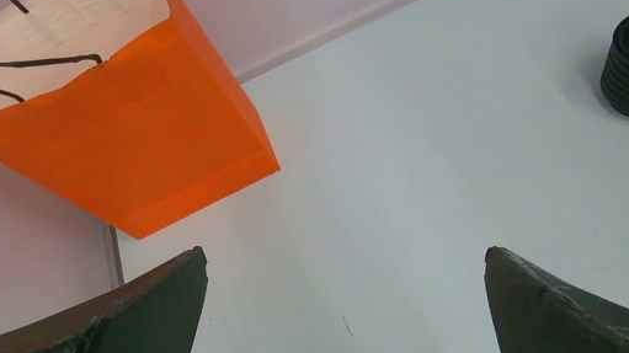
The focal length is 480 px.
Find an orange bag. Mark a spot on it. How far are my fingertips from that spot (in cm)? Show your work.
Where the fingertips would meet: at (342, 259), depth ≈ 14.9 cm
Orange bag: at (145, 135), depth ≈ 46.8 cm
Ahead = object depth - fingertip depth = 46.8 - 14.9 = 31.9 cm
Right of the fingertips ≈ -19.6 cm
Down from the fingertips ≈ -8.2 cm
Distance = √(ahead² + right² + down²) = √(31.9² + (-19.6)² + (-8.2)²) = 38.3 cm
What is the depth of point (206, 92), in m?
0.459
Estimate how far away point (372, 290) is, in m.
0.522
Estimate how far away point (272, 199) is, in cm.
59.9
